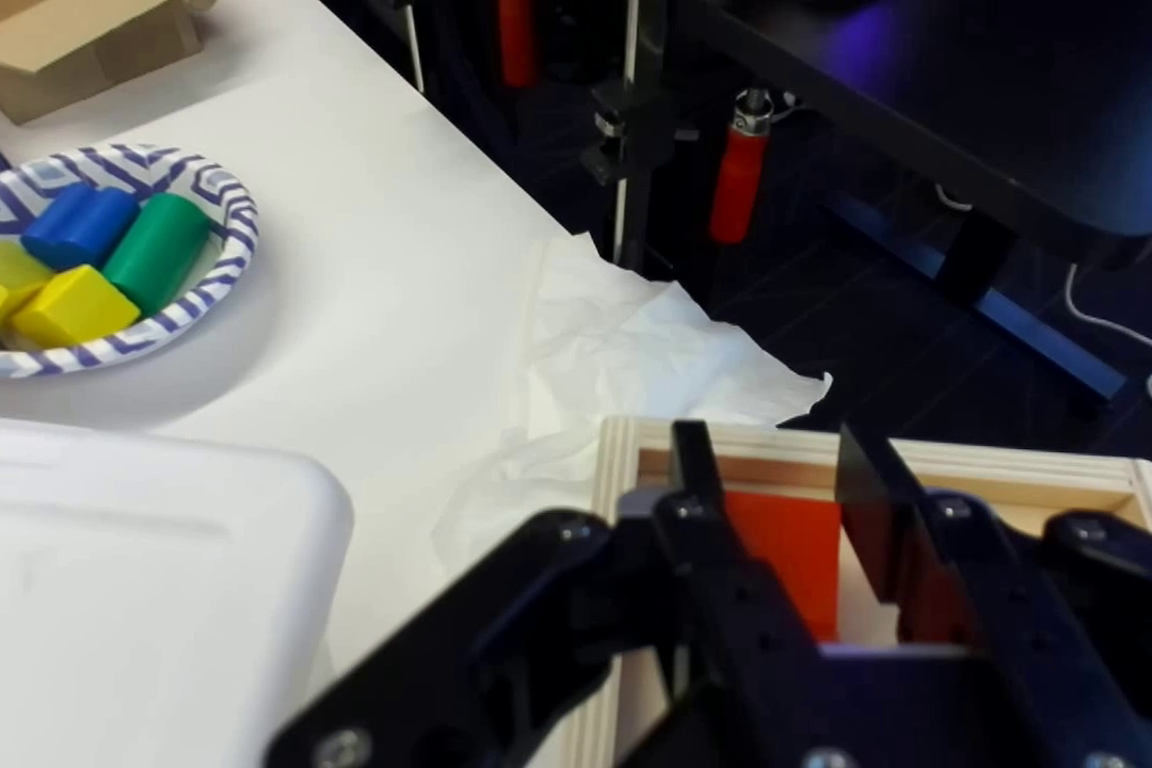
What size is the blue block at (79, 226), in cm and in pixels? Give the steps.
True size ≈ 4.6 cm
Edges: (50, 267), (107, 188)
Size in the image = √((107 − 50)² + (267 − 188)²) = 97 px
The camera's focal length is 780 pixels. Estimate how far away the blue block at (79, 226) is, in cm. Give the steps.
Depth = focal length × true size ÷ size in the image = 780 × 4.6 ÷ 97 = 37.0 cm
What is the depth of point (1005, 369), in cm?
139.8
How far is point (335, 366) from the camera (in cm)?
37.6
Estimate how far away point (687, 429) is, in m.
0.161
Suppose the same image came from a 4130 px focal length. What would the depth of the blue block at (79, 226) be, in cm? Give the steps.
Depth = focal length × true size ÷ size in the image = 4130 × 4.6 ÷ 97 = 195.9 cm
